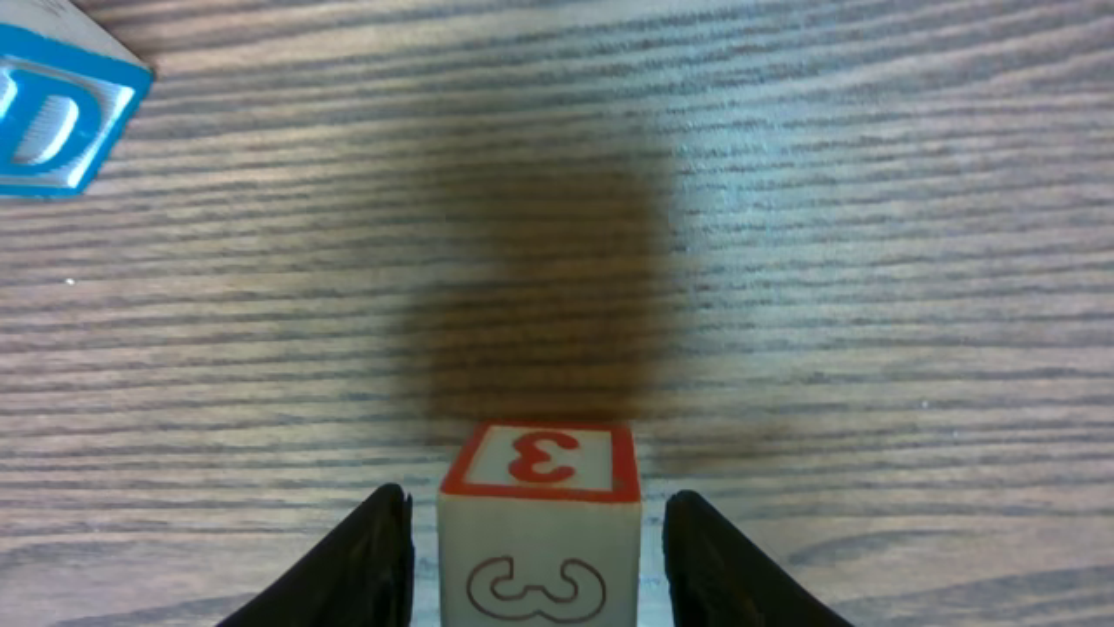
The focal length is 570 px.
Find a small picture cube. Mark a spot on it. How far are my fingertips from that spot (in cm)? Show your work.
Where the fingertips would meet: pixel (550, 518), depth ≈ 9.5 cm
Small picture cube: pixel (540, 498), depth ≈ 7.7 cm
Forward = object depth − fingertip depth = 7.7 − 9.5 = -1.8 cm
Right of the fingertips ≈ -0.1 cm
Down from the fingertips ≈ -0.9 cm
Straight-line distance = √(forward² + right² + down²) = √((-1.8)² + (-0.1)² + (-0.9)²) = 2.0 cm
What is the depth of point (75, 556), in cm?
12.2
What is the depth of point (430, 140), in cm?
10.1
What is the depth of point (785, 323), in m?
0.102
